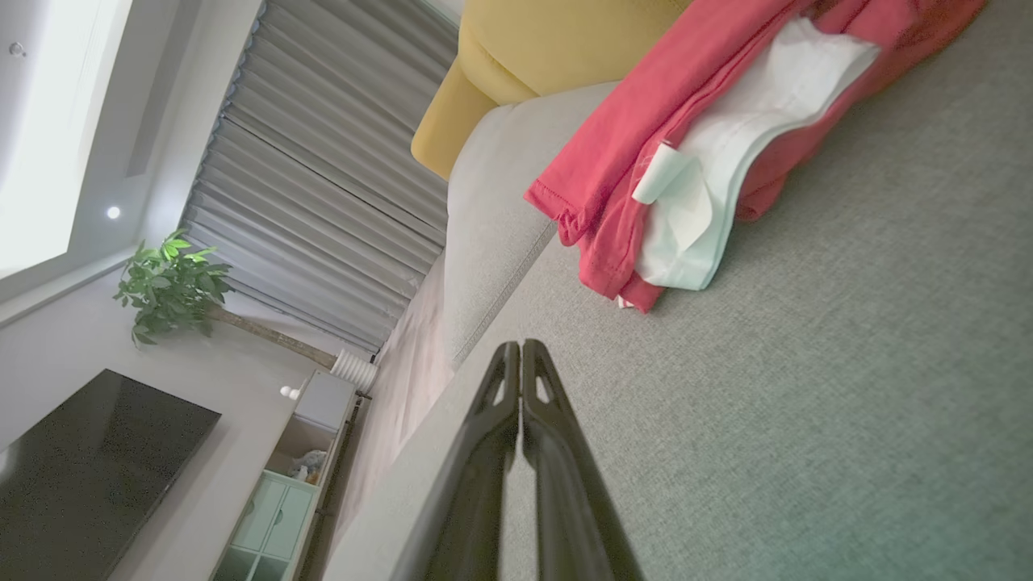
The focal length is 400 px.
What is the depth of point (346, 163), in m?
3.351
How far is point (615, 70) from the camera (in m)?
0.661
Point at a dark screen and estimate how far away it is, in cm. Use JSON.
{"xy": [89, 461], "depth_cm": 189.6}
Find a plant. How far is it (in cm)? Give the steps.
Location: (165, 282)
Edge pixels: (145, 344), (192, 250)
Size in the image = √((192 - 145)² + (344 - 250)²) = 105 px
Real size ≈ 74.8 cm
Depth = focal length × real size / size in the image = 400 × 74.8 / 105 = 285.0 cm
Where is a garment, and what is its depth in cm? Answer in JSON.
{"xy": [646, 177], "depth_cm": 17.8}
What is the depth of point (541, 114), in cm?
88.4
